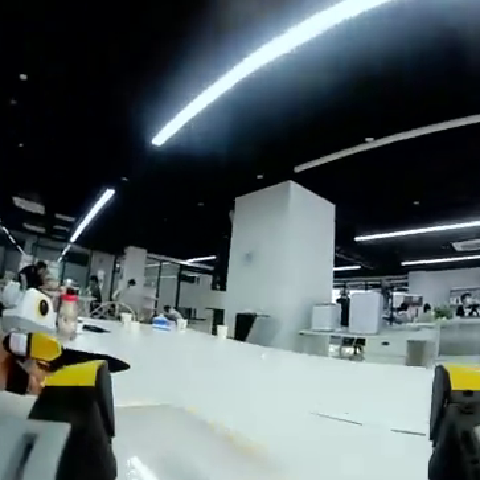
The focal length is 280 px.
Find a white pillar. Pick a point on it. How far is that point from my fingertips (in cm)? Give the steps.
Where the fingertips would meet: at (295, 361), depth ≈ 12.8 cm
White pillar: at (284, 224), depth ≈ 336.9 cm
Forward = object depth − fingertip depth = 336.9 − 12.8 = 324.1 cm
Right of the fingertips ≈ 14.5 cm
Down from the fingertips ≈ -34.2 cm
Total distance = √(forward² + right² + down²) = √(324.1² + 14.5² + (-34.2)²) = 326.2 cm
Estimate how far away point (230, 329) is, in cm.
356.4
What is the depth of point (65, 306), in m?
0.77
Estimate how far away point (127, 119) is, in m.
2.48
